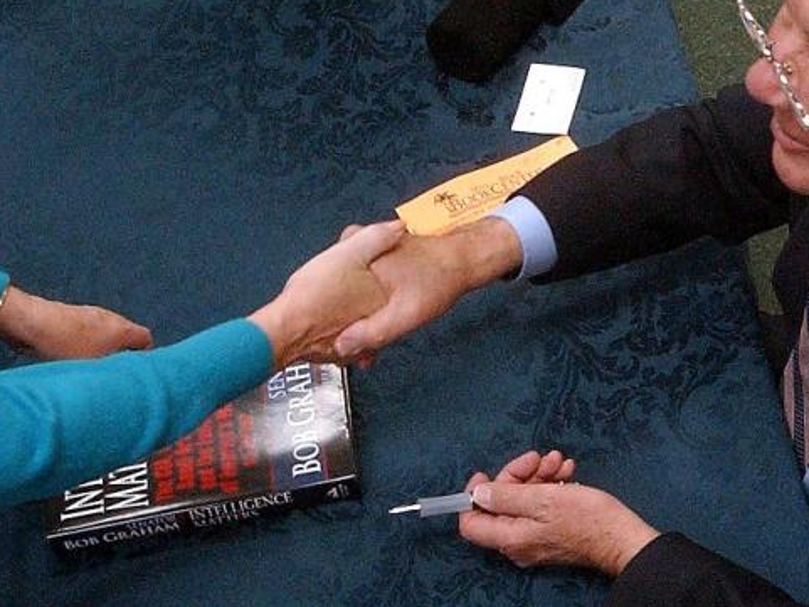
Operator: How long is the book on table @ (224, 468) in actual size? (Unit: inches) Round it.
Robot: Best guess, 9 inches.
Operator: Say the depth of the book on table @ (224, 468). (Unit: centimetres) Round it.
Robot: It's 139 centimetres away.
